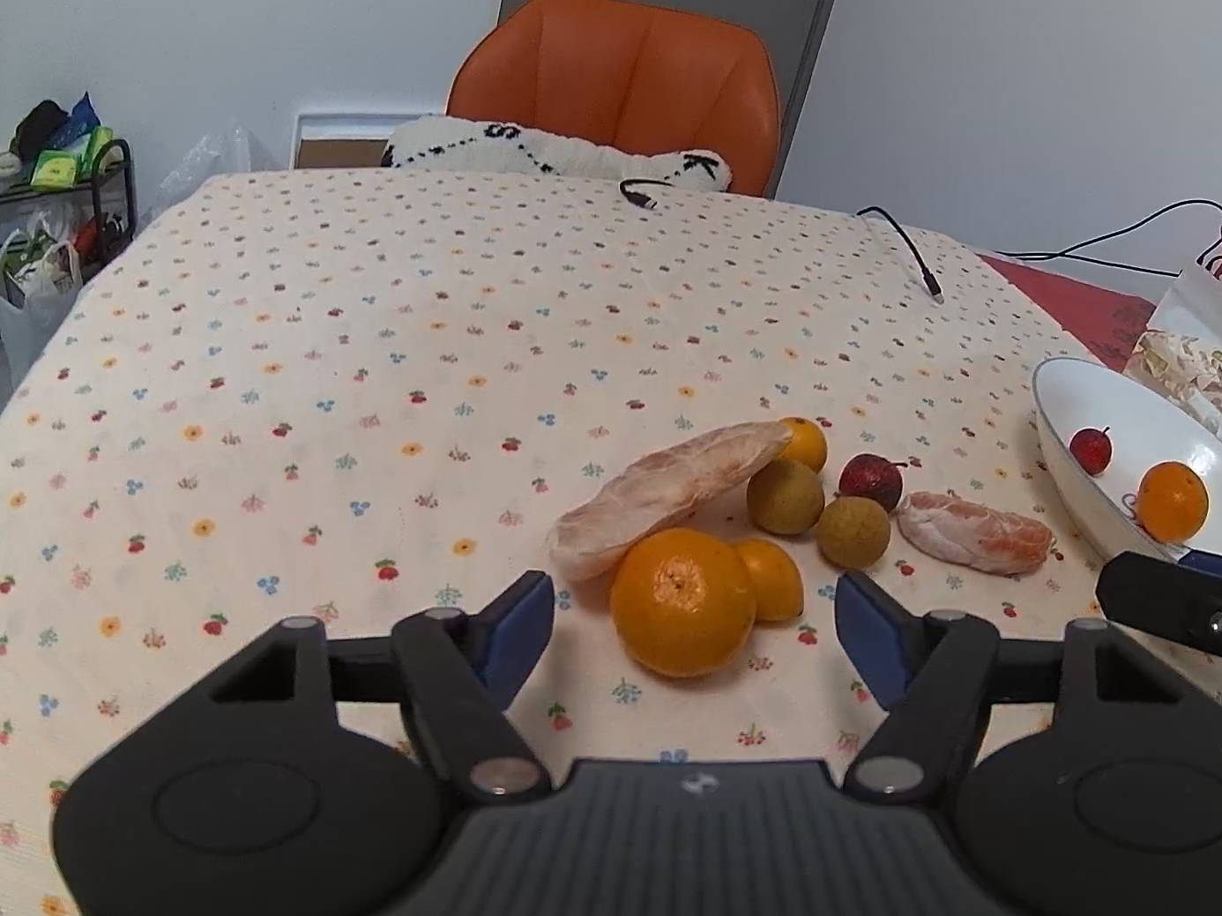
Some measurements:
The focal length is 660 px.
[INFO] true width of the big orange at <683, 592>: 4 centimeters
[INFO] which farther the big orange at <683, 592> or the dark red fruit at <869, 477>: the dark red fruit
[INFO] Euclidean distance the dark red fruit at <869, 477> to the white plate at <1075, 393>: 19 centimeters
